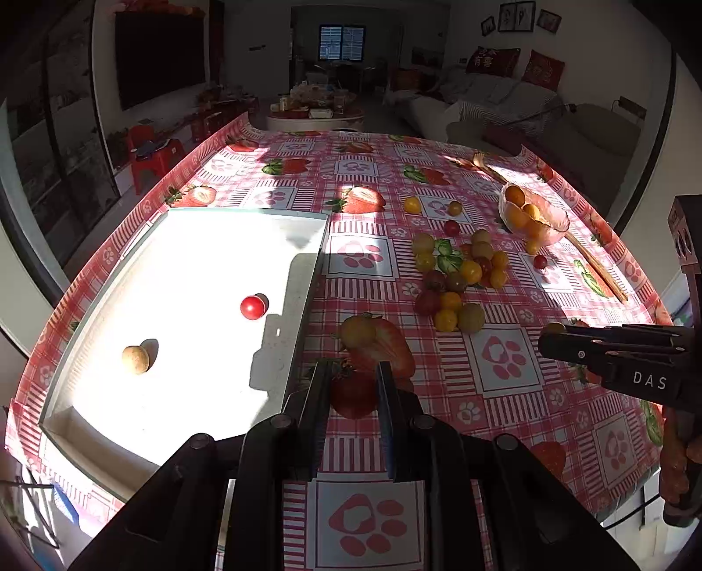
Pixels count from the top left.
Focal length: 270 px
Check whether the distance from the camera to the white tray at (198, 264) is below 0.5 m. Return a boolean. true
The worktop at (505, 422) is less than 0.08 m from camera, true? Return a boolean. false
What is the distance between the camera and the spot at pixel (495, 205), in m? Depth: 0.398 m.
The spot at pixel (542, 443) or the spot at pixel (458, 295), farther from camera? The spot at pixel (458, 295), it's more distant.
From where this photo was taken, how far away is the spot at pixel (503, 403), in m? Roughly 0.180 m.
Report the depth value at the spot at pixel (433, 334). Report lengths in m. About 0.221 m.
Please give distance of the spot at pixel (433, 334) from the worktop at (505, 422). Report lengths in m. ~0.096 m
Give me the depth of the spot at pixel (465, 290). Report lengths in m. I'd say 0.257 m.
